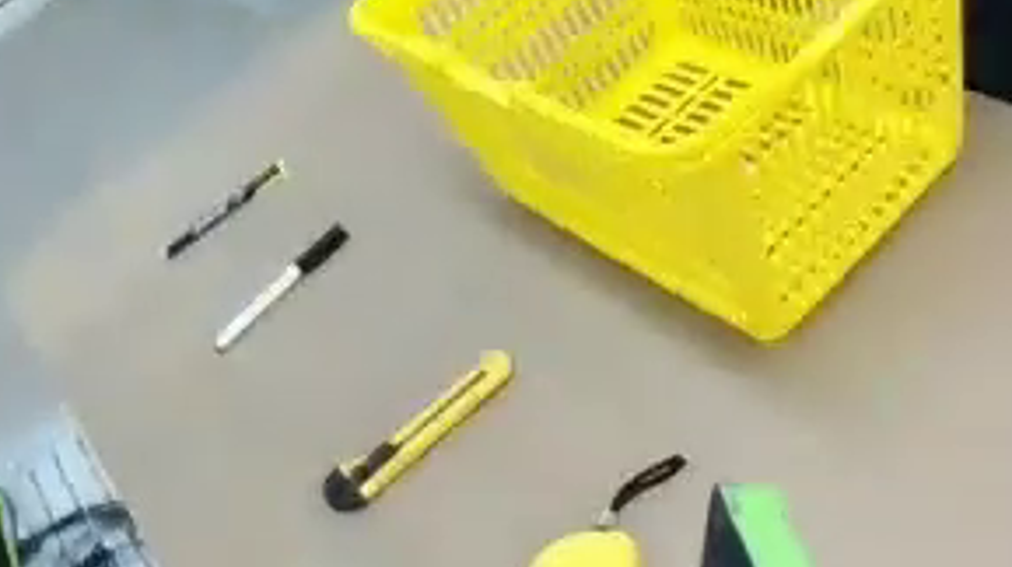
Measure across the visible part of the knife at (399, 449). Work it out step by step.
Physical size ≈ 14.3 cm
Opposite edges: (326, 504), (509, 368)
Apparent size = √((509 − 326)² + (504 − 368)²) = 228 px
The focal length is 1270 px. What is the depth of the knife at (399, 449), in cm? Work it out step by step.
Depth = focal length × physical size / apparent size = 1270 × 14.3 / 228 = 79.7 cm
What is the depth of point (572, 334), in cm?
79.3
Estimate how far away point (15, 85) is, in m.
4.153
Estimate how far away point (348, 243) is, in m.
0.990
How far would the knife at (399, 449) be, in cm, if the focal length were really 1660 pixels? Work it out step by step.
Depth = focal length × physical size / apparent size = 1660 × 14.3 / 228 = 104.1 cm
